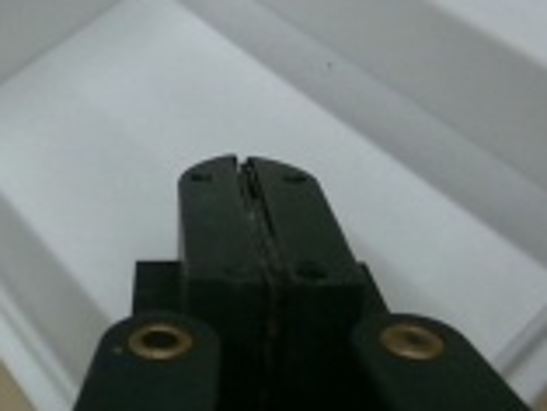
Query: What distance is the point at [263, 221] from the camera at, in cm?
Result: 8.4
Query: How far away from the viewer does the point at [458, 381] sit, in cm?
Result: 6.5
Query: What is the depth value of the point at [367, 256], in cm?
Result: 10.2
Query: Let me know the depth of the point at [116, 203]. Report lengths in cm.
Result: 11.5
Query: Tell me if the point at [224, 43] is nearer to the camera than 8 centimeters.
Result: no
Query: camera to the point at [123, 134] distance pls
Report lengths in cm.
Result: 12.7
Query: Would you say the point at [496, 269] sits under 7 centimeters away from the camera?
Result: no
